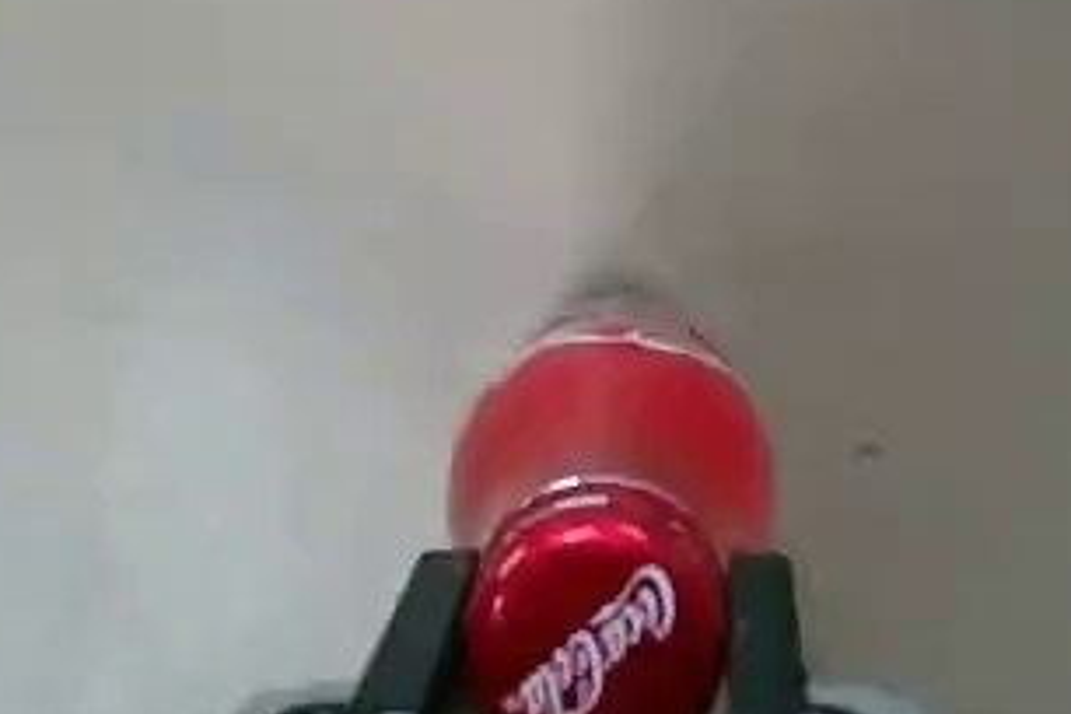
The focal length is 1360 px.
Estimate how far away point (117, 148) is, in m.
0.32
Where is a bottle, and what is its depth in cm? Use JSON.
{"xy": [572, 624], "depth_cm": 13.9}
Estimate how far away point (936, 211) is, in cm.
32.4
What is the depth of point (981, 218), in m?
0.32
